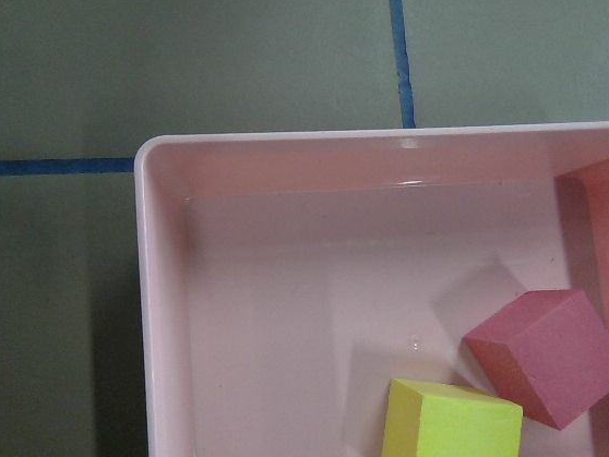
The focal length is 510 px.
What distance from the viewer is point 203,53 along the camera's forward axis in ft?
1.197

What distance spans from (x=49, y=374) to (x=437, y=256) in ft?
0.880

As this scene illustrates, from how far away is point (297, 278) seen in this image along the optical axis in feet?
1.143

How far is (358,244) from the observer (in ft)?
1.172

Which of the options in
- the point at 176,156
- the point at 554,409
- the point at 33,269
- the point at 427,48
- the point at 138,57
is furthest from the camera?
the point at 427,48

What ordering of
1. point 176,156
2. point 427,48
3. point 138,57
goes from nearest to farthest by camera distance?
point 176,156 → point 138,57 → point 427,48

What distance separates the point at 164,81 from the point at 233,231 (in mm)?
116

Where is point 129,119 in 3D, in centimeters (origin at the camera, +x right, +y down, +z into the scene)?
(-11.9, -7.5, 35.1)

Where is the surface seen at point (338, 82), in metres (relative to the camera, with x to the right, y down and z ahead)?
(0.025, -0.108, 0.375)

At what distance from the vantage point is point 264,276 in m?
0.346

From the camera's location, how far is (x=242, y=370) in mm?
336

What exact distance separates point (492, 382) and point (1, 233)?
13.40 inches

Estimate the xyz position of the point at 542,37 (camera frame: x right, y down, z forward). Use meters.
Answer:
(0.192, -0.154, 0.403)

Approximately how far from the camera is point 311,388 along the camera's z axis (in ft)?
1.113

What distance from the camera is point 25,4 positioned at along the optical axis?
353mm

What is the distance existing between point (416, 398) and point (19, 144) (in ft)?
0.985

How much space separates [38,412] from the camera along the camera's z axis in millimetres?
318

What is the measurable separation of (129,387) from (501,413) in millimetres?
228

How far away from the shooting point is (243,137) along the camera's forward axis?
0.834 ft

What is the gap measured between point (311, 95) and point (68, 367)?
0.804 ft

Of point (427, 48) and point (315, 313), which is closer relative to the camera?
point (315, 313)

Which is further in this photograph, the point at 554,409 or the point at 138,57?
the point at 138,57
